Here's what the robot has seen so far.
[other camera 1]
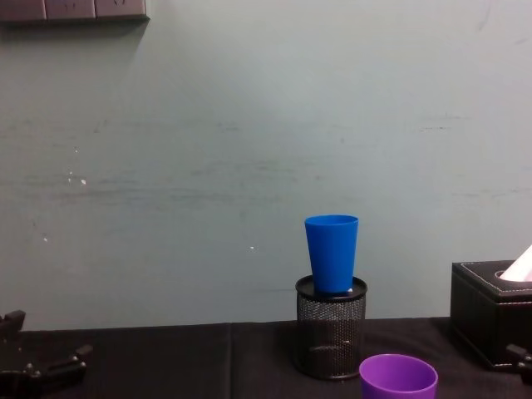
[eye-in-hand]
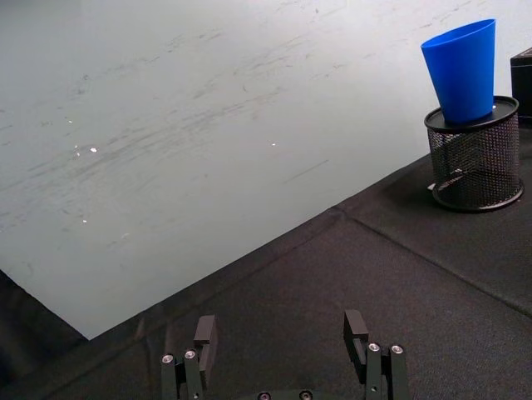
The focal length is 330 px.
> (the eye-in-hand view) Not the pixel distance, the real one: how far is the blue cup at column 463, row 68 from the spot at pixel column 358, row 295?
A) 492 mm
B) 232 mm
B
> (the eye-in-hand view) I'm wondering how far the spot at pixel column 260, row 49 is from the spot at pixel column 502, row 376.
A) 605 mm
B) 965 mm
A
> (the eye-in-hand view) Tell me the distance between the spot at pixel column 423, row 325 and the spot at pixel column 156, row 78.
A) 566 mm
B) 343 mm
A
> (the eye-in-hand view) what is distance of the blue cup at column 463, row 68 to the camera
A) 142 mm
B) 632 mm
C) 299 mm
C
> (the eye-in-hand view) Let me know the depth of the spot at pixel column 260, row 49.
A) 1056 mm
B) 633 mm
B
